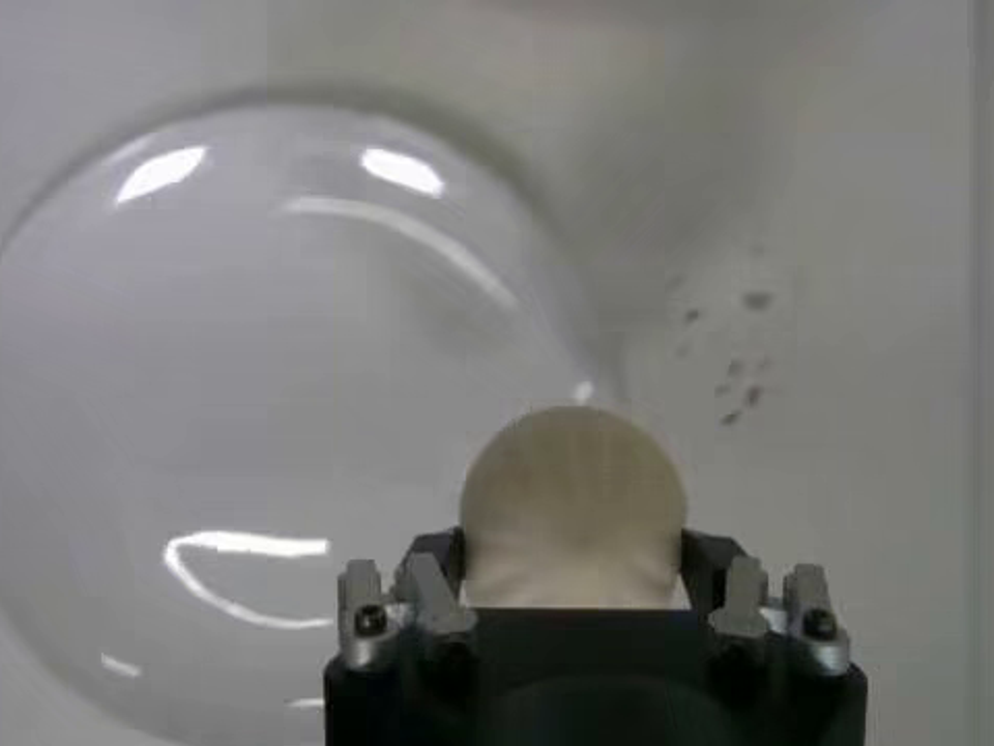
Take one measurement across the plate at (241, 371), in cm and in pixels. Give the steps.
Actual size ≈ 31.7 cm
Edges: (44, 654), (435, 139)
Size in pixels = √((435 − 44)² + (654 − 139)²) = 647 px
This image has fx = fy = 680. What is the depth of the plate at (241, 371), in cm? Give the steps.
Distance = focal length × actual size / size in pixels = 680 × 31.7 / 647 = 33.3 cm
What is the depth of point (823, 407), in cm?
41.4
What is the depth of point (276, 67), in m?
0.353
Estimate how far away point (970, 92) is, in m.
0.423
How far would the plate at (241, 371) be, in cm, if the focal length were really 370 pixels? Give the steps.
Distance = focal length × actual size / size in pixels = 370 × 31.7 / 647 = 18.1 cm
